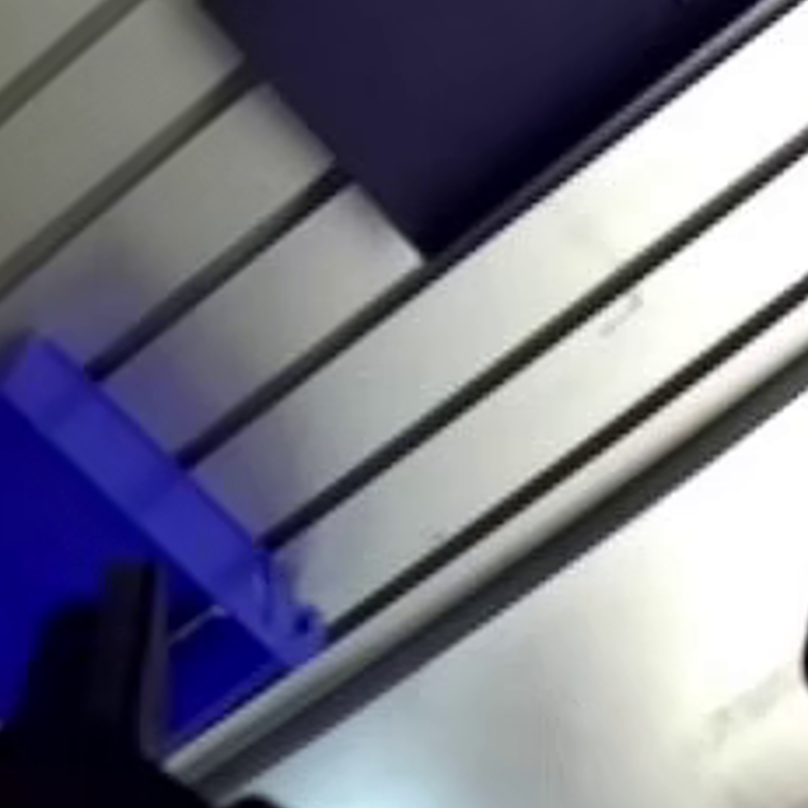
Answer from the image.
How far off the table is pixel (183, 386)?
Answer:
approximately 0.0 cm
